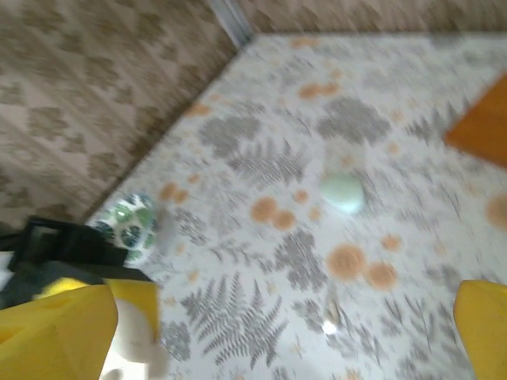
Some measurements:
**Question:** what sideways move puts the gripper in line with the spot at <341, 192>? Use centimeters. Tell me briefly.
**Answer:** Roughly 7.3 centimeters to the right.

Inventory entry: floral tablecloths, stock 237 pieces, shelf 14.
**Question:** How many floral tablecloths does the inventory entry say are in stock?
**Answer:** 237 pieces

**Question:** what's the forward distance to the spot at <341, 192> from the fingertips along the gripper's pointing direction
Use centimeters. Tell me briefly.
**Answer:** 28.7 centimeters along the approach axis.

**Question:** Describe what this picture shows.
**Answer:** A robot gripper is over a table with a leaf and flower patterned covering, which holds a pale green rounded object, a patterned dish and a flat orange-brown item, with patterned wallpaper behind.

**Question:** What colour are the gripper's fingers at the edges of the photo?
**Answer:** Yellow

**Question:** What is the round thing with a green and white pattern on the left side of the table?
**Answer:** A small dish or bowl

